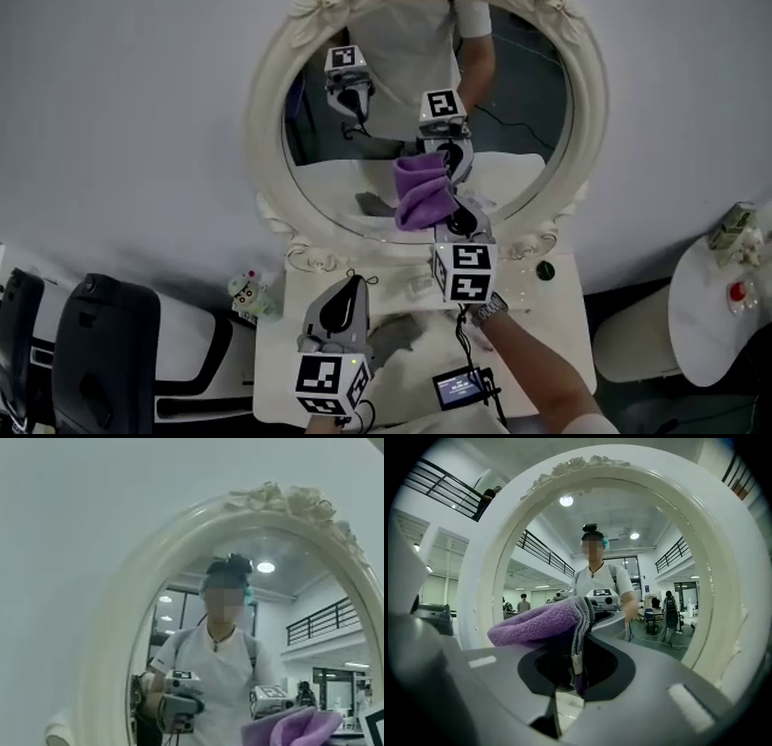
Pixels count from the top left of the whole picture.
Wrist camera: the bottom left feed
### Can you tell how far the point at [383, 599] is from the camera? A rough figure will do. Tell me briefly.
Maybe 29 centimetres.

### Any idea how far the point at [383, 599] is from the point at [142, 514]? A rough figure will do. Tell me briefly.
roughly 45 centimetres

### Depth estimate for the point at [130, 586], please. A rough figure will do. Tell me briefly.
25 centimetres from the camera.

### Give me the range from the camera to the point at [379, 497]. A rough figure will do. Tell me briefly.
It's roughly 51 centimetres from the lens.

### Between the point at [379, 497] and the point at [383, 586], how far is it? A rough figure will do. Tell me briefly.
Close to 44 centimetres.

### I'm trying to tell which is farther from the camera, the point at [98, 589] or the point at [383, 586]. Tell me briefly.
The point at [383, 586] is farther.

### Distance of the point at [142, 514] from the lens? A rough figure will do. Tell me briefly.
Close to 31 centimetres.

